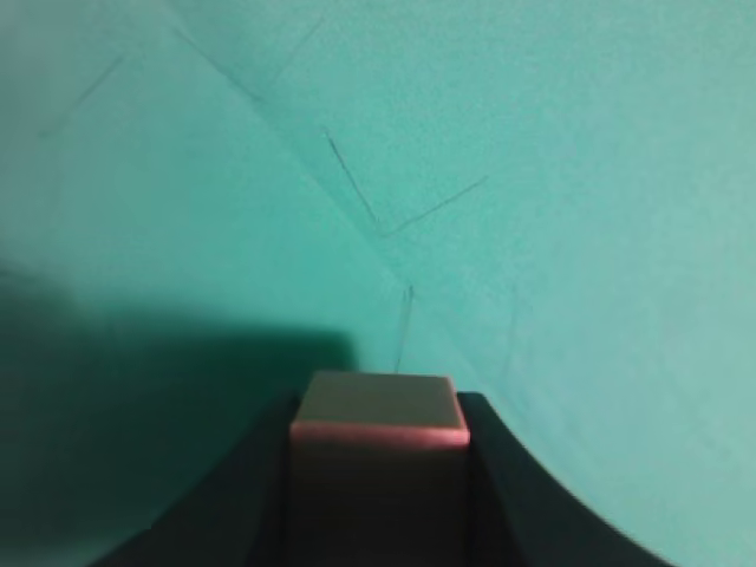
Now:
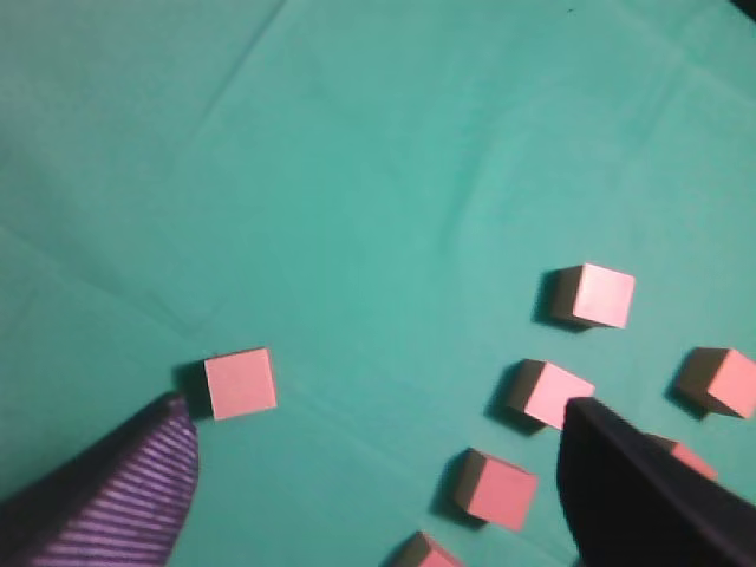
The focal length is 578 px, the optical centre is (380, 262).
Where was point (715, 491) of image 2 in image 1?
on the gripper
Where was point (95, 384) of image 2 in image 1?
[196, 276]
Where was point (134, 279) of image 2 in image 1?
[314, 104]
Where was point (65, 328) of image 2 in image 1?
[169, 159]
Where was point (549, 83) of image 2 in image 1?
out of view
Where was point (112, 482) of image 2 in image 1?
on the gripper
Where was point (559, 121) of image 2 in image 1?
out of view
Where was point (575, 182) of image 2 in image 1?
out of view
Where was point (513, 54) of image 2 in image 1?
out of view
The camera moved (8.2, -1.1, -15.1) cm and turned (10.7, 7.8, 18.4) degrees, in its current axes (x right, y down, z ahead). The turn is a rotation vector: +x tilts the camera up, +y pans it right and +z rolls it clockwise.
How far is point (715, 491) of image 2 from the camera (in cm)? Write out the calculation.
In image 1: it moves with the camera, so can't triangulate
Depth by eye ≈ 8.2 cm
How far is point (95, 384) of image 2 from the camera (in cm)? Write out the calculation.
In image 1: (196, 276)
Lens distortion: small
Without the rotation = (196, 276) rotated by (-10.7, -7.8, -18.4) degrees = (132, 464)
Disparity in y = 464 - 384 = 80 px
Pixels from centre = 464 - 262 = 202 px
Depth = (focal length · move down - pixels from centre · move ahead) / disparity = (578 · (-1.1) - 202 · (-15.1)) / 80 = (-635.8 - (-3050.2)) / 80 = 2414.4 / 80 = 30.2 cm
